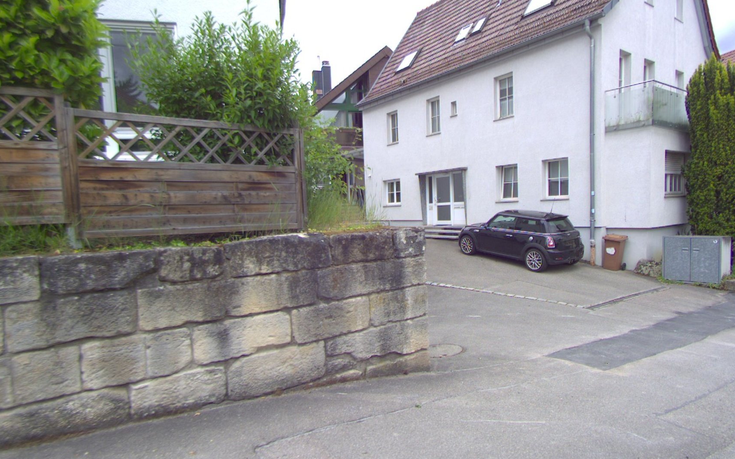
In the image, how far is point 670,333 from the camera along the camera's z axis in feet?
20.7

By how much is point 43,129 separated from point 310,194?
2.49 meters

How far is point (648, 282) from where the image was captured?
395 inches

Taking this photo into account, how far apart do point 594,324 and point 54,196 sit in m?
7.09

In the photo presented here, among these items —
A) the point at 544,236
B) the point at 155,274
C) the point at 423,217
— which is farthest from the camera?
the point at 423,217

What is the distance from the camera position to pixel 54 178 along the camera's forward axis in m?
2.90

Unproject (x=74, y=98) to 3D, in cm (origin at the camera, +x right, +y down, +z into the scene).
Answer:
(-228, -98, 329)

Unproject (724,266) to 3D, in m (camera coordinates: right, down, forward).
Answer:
(8.68, 0.87, 10.48)

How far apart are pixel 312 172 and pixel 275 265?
8.26ft

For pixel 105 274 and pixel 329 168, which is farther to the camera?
pixel 329 168

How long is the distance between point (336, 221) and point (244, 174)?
1.21m

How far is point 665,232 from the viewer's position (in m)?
10.9

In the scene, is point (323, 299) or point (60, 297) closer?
point (60, 297)

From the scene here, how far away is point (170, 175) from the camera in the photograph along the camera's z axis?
3318 mm

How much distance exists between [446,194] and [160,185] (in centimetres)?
1620

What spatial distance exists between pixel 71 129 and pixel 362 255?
2446 millimetres

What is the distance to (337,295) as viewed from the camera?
11.9 ft

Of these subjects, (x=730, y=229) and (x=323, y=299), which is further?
(x=730, y=229)

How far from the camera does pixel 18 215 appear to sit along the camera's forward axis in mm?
2834

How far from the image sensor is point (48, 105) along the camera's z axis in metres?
2.88

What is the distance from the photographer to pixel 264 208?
374 centimetres

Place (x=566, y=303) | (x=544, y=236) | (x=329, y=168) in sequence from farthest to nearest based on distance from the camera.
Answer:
(x=544, y=236) → (x=566, y=303) → (x=329, y=168)

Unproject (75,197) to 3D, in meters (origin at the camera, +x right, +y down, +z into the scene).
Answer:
(-2.08, -0.22, 3.00)
